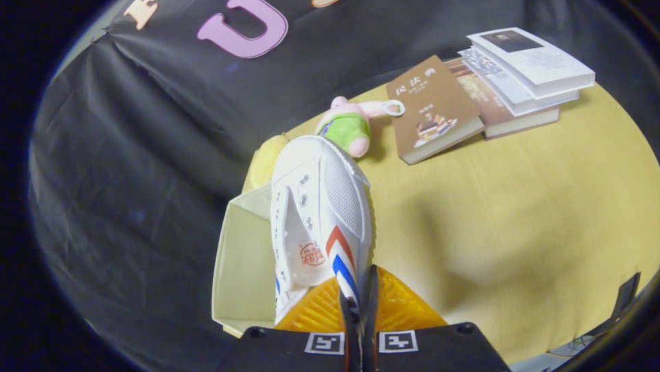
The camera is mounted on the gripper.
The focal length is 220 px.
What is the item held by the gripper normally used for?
It is normally worn on the foot for walking or sport.
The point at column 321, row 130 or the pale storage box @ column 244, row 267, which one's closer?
The pale storage box @ column 244, row 267
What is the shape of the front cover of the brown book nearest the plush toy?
The front cover is rectangular.
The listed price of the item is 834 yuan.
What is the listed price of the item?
834 yuan
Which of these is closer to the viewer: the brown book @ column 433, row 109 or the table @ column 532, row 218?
The table
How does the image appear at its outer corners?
The corners are darkened, with a curved edge typical of a wide-angle lens.
